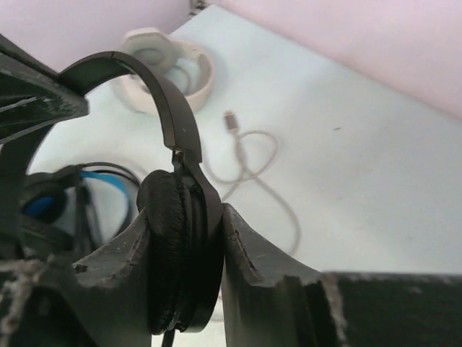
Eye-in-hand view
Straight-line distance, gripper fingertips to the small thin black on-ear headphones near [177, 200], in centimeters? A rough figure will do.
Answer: 3 centimeters in a straight line.
